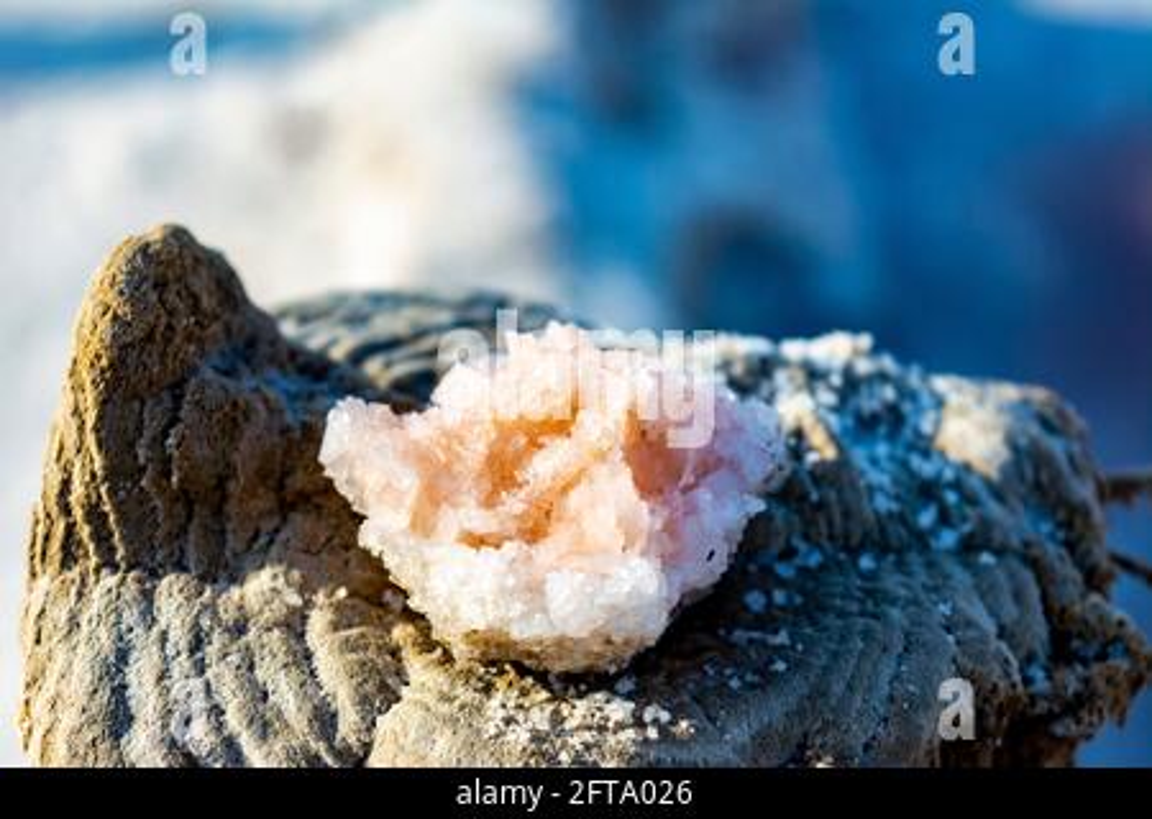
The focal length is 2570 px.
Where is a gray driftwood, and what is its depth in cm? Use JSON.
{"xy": [352, 674], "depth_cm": 29.8}
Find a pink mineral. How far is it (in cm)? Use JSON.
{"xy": [556, 497], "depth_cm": 30.0}
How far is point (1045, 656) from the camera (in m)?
0.341
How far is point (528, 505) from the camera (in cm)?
30.0
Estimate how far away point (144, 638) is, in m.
0.300
